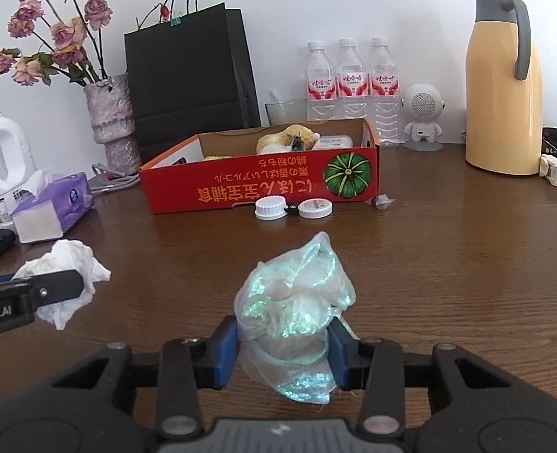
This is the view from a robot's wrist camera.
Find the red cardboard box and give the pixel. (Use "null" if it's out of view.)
[244, 187]
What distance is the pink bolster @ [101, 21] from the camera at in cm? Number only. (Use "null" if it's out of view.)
null
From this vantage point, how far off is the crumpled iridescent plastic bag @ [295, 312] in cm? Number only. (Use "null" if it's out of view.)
12.1
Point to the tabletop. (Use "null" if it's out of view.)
[466, 279]
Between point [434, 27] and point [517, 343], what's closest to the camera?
point [517, 343]
